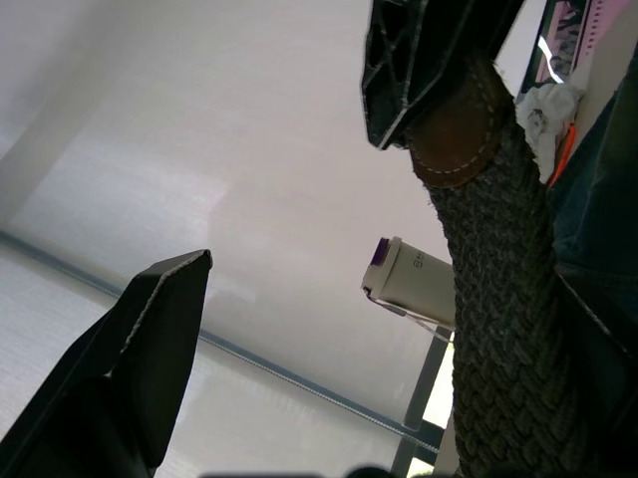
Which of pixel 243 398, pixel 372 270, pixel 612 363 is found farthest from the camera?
pixel 243 398

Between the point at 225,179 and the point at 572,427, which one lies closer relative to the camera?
the point at 572,427

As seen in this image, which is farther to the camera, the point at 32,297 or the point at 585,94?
the point at 32,297

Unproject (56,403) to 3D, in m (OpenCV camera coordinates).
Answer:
(-0.039, 0.024, 0.057)

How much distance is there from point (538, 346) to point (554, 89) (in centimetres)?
64.6

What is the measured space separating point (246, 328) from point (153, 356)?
2.479 feet

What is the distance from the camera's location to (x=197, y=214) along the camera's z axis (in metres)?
0.869

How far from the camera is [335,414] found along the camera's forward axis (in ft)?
2.394

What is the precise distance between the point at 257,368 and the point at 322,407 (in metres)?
0.146

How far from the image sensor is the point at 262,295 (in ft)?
2.676

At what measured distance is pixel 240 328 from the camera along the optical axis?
2.622 feet

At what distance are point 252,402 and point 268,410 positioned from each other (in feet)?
0.115

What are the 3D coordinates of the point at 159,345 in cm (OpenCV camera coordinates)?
(-3.0, 2.0, 7.3)

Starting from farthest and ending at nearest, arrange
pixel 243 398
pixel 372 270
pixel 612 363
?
1. pixel 243 398
2. pixel 372 270
3. pixel 612 363

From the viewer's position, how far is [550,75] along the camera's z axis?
742 millimetres

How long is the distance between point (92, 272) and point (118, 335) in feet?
2.968

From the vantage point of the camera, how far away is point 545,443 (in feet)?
0.236

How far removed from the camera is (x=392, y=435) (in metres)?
0.710

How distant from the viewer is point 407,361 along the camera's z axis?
29.48 inches

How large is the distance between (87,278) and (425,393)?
2.424ft

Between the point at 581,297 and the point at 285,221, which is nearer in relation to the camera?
the point at 581,297

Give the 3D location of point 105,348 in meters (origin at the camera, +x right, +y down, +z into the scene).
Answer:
(-0.035, 0.018, 0.063)

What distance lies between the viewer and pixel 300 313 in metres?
0.799
